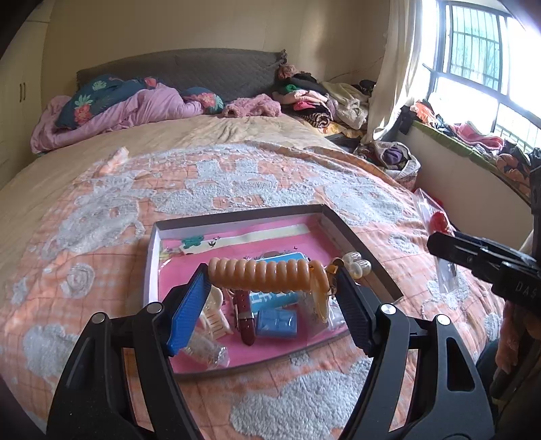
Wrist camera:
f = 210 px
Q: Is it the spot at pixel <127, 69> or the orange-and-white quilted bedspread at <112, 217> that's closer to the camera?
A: Going with the orange-and-white quilted bedspread at <112, 217>.
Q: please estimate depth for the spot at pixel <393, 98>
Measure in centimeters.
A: 130.8 cm from the camera.
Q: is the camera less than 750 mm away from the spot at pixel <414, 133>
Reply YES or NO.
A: NO
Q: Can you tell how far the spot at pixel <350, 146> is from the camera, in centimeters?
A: About 166.6 cm.
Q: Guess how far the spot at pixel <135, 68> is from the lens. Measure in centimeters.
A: Roughly 124.6 cm from the viewpoint.
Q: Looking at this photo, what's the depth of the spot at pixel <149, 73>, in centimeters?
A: 131.8 cm from the camera.
